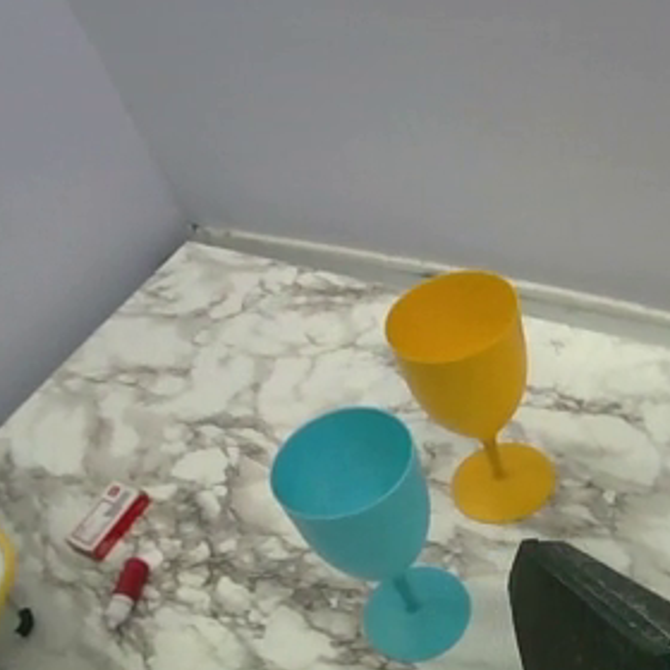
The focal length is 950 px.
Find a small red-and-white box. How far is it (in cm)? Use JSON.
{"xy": [120, 503], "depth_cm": 80.5}
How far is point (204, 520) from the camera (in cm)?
77.5
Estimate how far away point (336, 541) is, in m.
0.524
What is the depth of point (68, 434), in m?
0.917
